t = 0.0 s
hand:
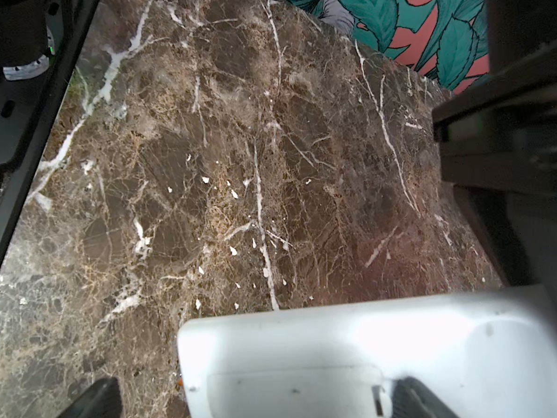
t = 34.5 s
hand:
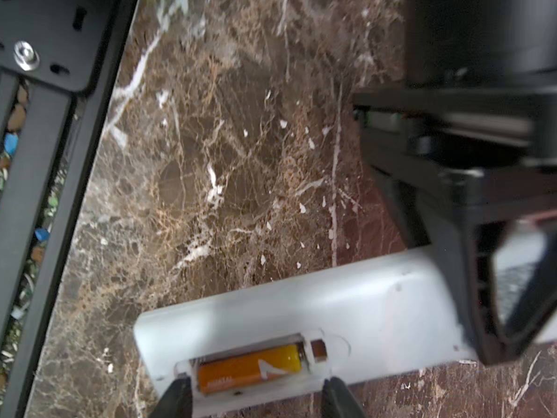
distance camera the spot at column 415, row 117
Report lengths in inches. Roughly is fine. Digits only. 4
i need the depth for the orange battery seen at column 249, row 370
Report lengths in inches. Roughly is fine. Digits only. 5
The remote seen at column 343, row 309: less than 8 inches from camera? yes
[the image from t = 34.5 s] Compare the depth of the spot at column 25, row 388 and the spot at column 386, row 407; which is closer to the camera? spot at column 25, row 388
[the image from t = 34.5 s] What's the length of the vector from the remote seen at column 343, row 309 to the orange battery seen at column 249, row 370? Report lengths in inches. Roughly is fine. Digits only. 2
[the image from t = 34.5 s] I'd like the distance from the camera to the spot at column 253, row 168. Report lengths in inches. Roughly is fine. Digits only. 10
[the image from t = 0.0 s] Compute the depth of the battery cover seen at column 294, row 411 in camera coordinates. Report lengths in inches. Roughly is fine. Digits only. 4
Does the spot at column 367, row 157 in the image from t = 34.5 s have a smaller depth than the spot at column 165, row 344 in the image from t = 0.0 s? yes
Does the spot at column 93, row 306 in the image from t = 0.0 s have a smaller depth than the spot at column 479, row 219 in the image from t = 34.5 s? no
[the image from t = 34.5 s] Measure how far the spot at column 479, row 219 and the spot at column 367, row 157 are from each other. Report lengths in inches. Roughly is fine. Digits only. 2
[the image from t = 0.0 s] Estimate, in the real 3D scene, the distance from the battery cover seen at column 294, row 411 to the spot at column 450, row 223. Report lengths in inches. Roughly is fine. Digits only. 17
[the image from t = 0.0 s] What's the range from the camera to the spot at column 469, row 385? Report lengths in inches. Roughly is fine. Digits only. 4
